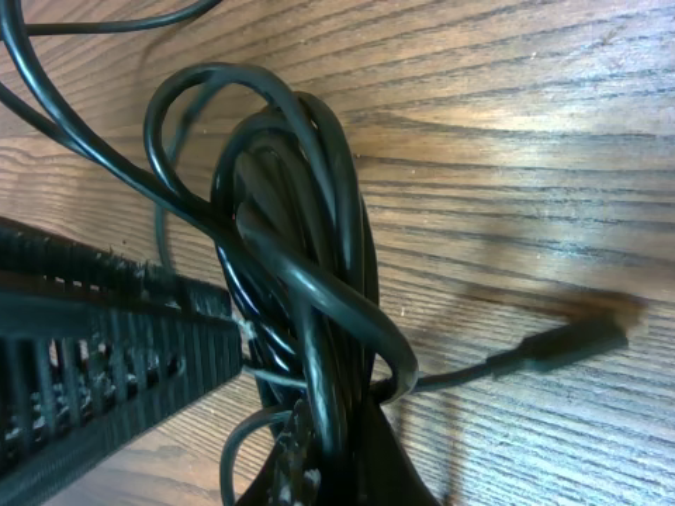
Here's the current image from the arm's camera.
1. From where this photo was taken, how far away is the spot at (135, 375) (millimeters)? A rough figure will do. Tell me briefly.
That's 109 mm.
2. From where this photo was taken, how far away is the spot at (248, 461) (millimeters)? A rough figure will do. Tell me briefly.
That's 211 mm.
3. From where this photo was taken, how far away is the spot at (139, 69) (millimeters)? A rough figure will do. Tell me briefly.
That's 219 mm.
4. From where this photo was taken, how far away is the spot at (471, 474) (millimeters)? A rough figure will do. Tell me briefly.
That's 151 mm.
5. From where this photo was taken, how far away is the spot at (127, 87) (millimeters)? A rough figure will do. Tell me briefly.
That's 226 mm.
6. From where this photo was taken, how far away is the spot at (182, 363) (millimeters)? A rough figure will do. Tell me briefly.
That's 115 mm.
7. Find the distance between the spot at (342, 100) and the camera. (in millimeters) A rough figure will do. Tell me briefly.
159 mm, roughly.
